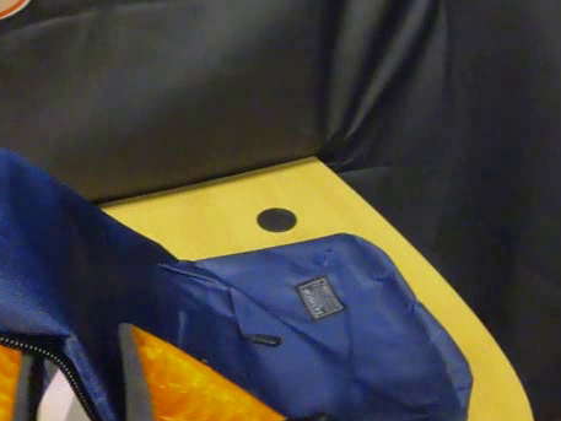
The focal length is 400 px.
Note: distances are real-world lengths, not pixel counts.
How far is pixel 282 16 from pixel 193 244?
14.37 inches

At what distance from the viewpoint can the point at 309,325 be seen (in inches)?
13.26

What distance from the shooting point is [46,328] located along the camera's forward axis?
3.85 inches

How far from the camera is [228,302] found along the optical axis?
1.136ft

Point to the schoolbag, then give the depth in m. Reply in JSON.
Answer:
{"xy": [334, 330], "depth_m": 0.334}

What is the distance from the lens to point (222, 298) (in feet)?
1.144

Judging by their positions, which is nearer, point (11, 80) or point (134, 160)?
point (11, 80)

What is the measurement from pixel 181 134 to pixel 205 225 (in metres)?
0.145

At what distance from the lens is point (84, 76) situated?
0.399 metres

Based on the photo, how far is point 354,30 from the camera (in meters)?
0.549

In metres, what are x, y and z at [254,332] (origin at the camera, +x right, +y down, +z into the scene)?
(-0.014, 0.116, 0.325)

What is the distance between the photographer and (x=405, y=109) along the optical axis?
2.161 feet

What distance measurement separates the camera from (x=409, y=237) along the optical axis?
30.99 inches

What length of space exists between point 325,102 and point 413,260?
30.3 cm

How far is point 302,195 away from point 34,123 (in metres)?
0.399

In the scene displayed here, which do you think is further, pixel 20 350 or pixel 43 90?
pixel 43 90

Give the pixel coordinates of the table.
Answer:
(483, 403)

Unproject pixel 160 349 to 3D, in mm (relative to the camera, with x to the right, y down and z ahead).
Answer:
(-35, 53, 120)

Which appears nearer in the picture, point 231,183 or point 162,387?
point 162,387
